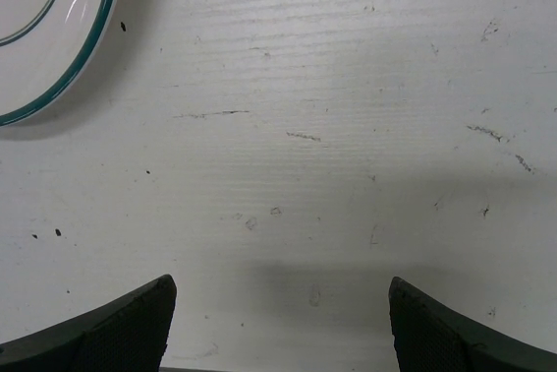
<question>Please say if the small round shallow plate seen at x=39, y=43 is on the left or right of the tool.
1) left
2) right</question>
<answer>1</answer>
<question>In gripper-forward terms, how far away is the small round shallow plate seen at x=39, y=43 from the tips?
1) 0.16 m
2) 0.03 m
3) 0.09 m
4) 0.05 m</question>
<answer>3</answer>
